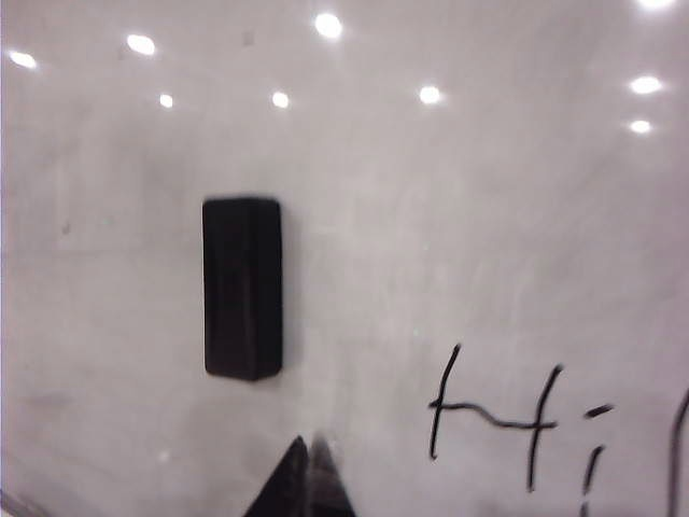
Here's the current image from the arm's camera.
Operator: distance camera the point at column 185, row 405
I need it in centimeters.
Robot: About 40.6 cm.
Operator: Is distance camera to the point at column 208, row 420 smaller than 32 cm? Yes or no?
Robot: No
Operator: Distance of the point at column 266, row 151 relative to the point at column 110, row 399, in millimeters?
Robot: Best guess: 277 mm.
